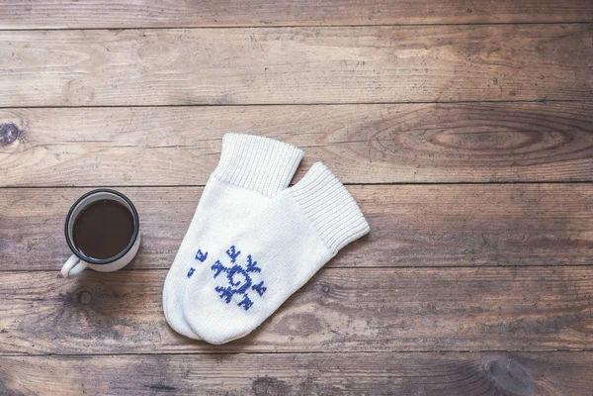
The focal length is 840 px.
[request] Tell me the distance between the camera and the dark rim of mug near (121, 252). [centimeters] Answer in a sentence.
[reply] From the viewpoint of this photo, the dark rim of mug near (121, 252) is 93.2 cm away.
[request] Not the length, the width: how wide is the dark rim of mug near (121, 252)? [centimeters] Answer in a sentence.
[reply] The width of the dark rim of mug near (121, 252) is 8.6 cm.
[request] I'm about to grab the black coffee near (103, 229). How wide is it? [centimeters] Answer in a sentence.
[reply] The physical width of the black coffee near (103, 229) comes out to 7.1 cm.
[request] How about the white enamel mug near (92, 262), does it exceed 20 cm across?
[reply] No
